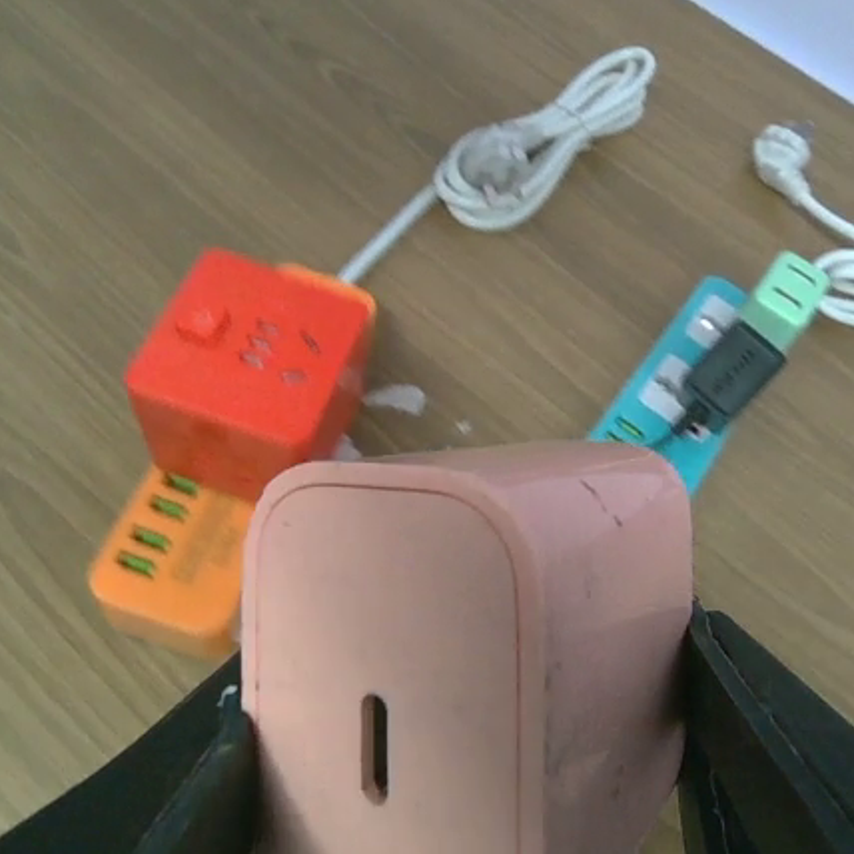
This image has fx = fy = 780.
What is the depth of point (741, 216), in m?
0.47
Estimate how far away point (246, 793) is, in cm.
6.6
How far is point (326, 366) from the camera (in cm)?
24.6
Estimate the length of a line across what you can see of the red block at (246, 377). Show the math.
Real size ~ 8.2 cm
Edges: (206, 485), (290, 265)
Apparent size = sqrt((290 - 206)**2 + (485 - 265)**2) = 235 px
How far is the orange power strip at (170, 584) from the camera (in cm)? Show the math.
Real size ~ 5.3 cm
Edges: (151, 639), (205, 489)
Apparent size = sqrt((205 - 151)**2 + (639 - 489)**2) = 159 px
Depth = focal length * real size / apparent size = 780 * 5.3 / 159 = 26.0 cm
